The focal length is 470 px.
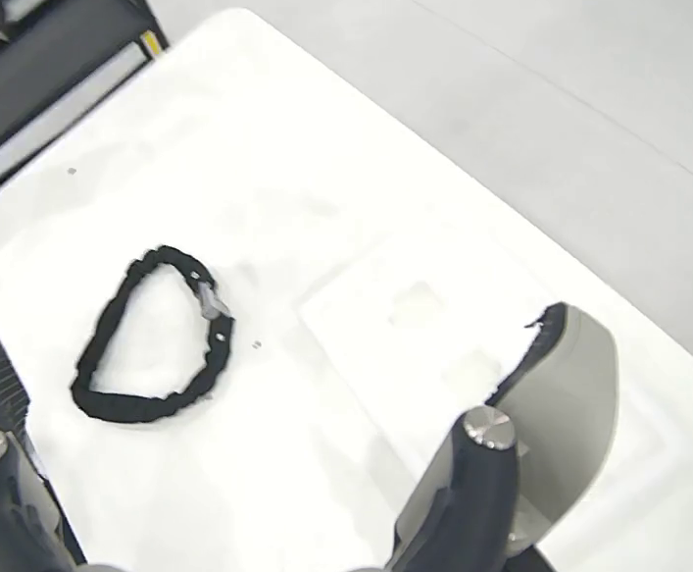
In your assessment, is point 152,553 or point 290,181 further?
point 290,181

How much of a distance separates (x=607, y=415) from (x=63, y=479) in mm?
574

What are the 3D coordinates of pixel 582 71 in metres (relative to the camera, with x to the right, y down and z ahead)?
(0.627, -0.577, 1.354)

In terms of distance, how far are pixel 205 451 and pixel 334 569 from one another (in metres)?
0.17

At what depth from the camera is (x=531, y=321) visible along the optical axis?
19.03 inches

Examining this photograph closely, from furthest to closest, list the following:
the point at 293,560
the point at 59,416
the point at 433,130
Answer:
the point at 433,130
the point at 59,416
the point at 293,560

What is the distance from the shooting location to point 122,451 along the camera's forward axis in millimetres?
489

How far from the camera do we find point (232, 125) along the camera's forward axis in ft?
2.07

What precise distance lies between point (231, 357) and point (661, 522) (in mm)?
432

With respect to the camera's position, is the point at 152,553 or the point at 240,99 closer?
the point at 152,553

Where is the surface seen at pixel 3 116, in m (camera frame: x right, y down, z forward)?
(-0.819, -0.414, 0.983)

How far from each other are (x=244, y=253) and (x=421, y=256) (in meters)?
0.21

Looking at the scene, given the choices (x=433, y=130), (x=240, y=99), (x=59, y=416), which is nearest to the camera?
(x=59, y=416)

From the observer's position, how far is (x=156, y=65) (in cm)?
68.7

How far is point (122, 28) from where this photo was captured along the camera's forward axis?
1.03 meters

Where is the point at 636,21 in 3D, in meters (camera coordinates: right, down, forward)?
(0.799, -0.732, 1.395)

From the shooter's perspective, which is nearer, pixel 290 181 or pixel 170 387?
pixel 170 387

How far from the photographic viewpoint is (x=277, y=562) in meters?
0.44

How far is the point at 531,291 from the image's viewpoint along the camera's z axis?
0.50 m

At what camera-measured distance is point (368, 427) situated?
19.07 inches

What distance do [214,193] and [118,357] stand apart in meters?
0.24

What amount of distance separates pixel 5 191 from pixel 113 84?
40.23 inches

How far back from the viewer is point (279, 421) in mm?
492
